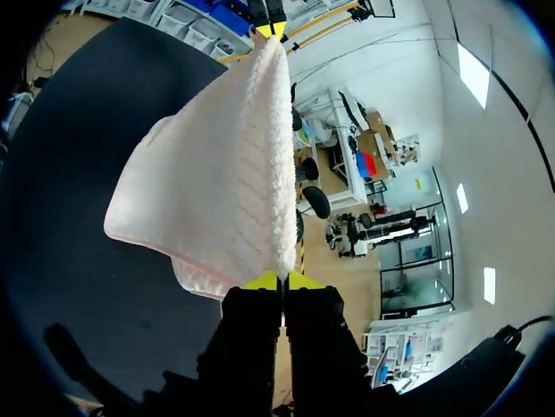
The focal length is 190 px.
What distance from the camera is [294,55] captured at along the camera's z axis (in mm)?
1677

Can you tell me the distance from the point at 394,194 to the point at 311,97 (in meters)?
3.617

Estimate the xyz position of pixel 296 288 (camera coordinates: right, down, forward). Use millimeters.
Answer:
(9, 41, 90)

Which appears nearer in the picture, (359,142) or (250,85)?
(250,85)

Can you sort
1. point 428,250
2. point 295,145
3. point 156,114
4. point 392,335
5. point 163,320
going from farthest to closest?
1. point 428,250
2. point 392,335
3. point 295,145
4. point 156,114
5. point 163,320

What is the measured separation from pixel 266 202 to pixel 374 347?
13.631 feet

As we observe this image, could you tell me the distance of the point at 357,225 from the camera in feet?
9.117

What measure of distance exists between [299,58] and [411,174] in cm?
429.3

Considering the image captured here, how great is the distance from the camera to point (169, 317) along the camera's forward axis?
1.047 feet

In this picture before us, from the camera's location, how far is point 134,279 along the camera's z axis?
0.943 feet

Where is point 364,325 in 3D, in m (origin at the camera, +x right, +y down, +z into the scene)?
(1.660, 2.290, 2.870)

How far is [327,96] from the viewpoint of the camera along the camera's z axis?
217.5 centimetres

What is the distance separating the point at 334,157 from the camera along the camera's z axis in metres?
2.988

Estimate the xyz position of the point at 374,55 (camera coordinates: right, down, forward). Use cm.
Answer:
(118.0, -189.3, 150.2)

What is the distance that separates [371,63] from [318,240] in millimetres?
2423

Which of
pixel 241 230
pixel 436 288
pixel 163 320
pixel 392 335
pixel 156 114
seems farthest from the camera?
pixel 436 288

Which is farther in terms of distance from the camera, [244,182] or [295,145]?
[295,145]

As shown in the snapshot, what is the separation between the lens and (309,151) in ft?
8.215

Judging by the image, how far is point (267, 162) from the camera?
131mm

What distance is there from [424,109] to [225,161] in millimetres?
3649

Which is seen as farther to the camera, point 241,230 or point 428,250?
point 428,250

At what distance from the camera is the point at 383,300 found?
12.553 ft

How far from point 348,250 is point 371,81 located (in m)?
2.537
